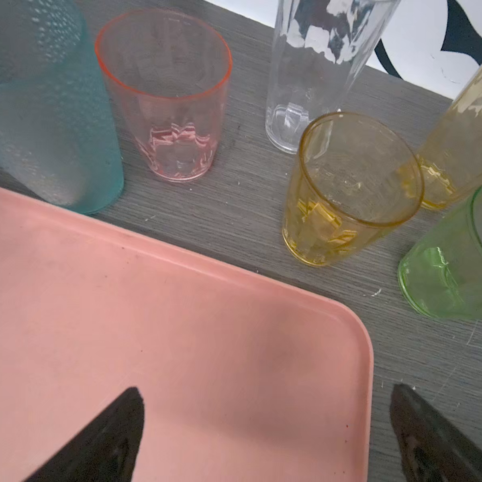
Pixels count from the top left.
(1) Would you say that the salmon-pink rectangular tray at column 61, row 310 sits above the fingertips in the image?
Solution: yes
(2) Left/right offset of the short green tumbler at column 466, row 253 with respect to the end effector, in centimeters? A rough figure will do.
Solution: right 13 cm
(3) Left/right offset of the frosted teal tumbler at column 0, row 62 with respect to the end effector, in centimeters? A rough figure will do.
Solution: left 16 cm
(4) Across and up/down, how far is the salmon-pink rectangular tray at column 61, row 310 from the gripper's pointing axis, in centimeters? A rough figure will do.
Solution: left 14 cm / down 3 cm
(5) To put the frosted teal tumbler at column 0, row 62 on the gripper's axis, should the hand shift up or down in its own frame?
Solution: up
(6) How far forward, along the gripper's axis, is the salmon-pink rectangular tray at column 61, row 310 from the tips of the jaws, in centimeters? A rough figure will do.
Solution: 8 cm
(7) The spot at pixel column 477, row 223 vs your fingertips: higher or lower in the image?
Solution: higher
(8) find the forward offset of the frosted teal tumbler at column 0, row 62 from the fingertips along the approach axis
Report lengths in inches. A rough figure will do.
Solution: 5 in
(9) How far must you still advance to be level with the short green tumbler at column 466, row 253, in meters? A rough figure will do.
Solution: 0.09 m
